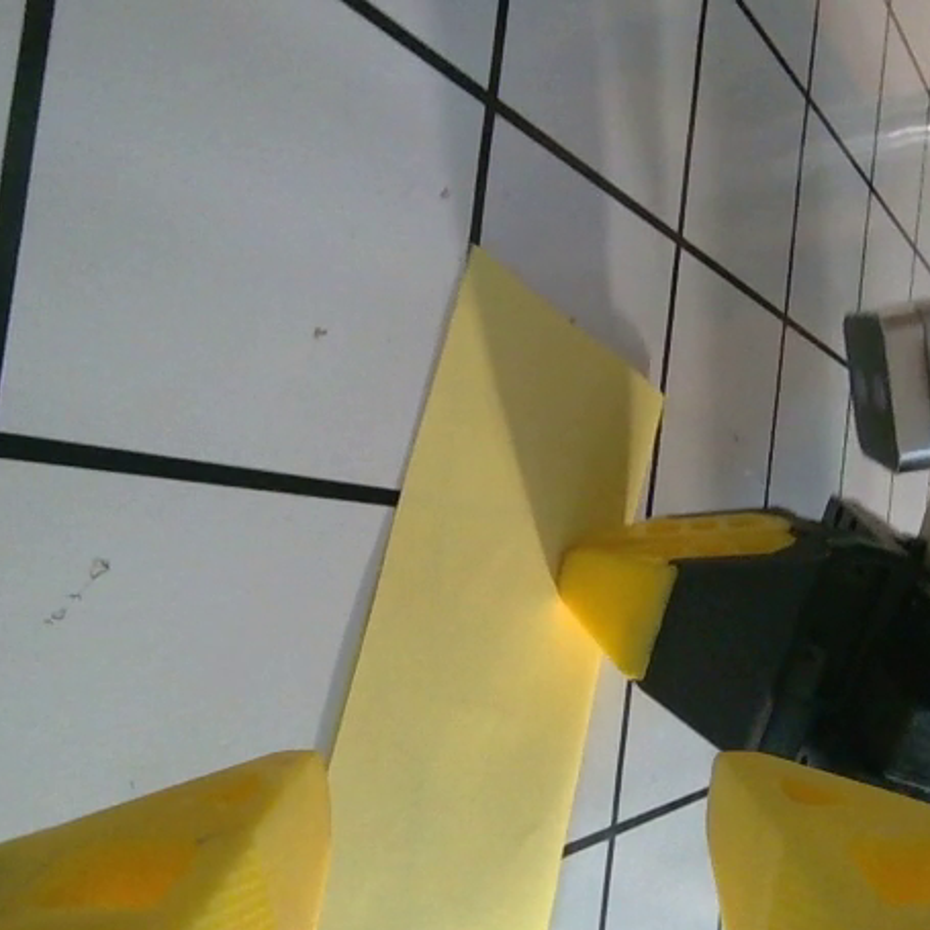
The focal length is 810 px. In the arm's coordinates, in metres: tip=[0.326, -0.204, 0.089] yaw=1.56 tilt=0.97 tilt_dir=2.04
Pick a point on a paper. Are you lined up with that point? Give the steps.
Paper: pixel (467, 675)
Where the gripper would land, going straight down: (160, 668)
Gap right in the image ~ 0.081 m
Gap up in the image ~ -0.019 m
Image right, in the arm's axes = (cos(yaw), sin(yaw)) = (cos(1.56), sin(1.56)) = (0.011, 1.000)
Image up, in the arm's axes = (-sin(yaw), cos(yaw)) = (-1.000, 0.011)
Move = gap right * image right + gap up * image up = 0.081 * (0.011, 1.000) + (-0.019) * (-1.000, 0.011) = (0.020, 0.081) m
Target = tip + move = (0.326, -0.204) + (0.020, 0.081) = (0.346, -0.123) m
Distance to move = sqrt(0.020**2 + 0.081**2) = 0.083 m
Lined up (within 0.02 m)? 0.083 >= 0.02, so no
